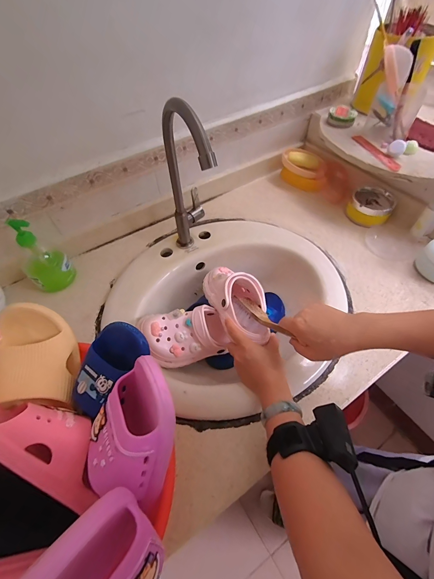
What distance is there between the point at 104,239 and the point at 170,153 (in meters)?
0.306

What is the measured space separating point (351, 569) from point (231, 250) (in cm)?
53.7

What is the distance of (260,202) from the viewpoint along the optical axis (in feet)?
2.434

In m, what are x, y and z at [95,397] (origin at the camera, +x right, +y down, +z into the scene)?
(-0.144, 0.127, 0.318)

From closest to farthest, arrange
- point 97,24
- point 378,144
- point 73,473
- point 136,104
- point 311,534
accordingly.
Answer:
point 311,534 → point 73,473 → point 97,24 → point 136,104 → point 378,144

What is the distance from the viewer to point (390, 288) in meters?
0.563

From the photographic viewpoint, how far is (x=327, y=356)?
1.143 feet

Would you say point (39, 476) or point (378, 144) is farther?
point (378, 144)

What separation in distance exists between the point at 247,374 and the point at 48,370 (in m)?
0.279

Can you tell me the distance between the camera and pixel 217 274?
22.80 inches

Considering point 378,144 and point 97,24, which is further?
point 378,144

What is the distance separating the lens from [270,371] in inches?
15.83

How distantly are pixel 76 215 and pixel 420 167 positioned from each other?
29.53 inches

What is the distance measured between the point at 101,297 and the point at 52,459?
34.8 cm

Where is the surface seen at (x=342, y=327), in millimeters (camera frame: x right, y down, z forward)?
(157, 48, 336)

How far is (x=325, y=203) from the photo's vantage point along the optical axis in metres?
0.707

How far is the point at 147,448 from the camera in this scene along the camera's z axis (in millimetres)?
241

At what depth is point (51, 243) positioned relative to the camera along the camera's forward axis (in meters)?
0.595

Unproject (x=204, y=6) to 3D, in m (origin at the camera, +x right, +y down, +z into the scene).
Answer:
(-0.034, -0.758, 0.719)

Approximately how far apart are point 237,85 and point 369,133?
0.344m

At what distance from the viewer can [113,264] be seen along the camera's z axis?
0.634 meters

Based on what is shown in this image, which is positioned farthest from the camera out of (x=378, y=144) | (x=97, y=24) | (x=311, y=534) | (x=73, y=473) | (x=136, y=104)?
(x=378, y=144)

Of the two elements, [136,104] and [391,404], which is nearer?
[136,104]
